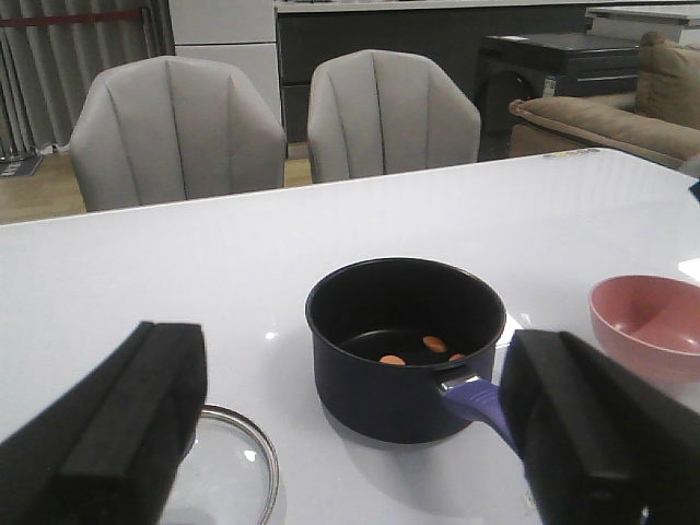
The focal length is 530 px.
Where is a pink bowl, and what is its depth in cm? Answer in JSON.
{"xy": [645, 316], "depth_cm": 55.0}
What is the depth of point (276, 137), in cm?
129.5
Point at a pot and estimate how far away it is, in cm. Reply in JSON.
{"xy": [421, 312], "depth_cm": 54.0}
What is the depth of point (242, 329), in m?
0.577
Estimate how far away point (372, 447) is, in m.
0.429
